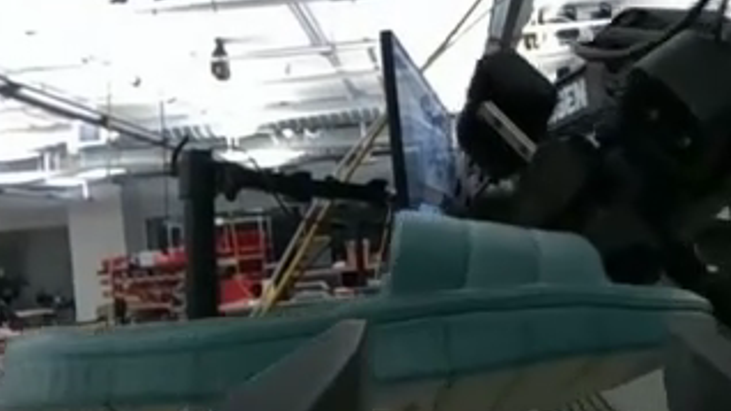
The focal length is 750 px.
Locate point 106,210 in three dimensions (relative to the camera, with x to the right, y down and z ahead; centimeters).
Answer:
(-189.2, 3.9, 576.4)

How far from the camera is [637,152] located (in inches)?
12.81

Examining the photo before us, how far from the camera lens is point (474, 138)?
1.347ft

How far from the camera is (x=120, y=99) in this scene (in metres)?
5.83

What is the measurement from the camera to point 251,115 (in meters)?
5.85

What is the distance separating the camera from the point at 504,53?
386 millimetres

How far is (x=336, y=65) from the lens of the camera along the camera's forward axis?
18.706ft

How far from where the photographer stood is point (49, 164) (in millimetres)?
5840

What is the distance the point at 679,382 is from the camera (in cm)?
9.7

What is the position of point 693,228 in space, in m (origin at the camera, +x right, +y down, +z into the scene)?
(0.148, 0.010, 0.322)

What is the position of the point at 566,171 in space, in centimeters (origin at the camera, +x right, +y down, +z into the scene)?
(9.4, -1.6, 34.1)

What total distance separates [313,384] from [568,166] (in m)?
0.28

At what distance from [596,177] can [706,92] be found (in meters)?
0.06

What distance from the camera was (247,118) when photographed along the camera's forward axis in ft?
19.20
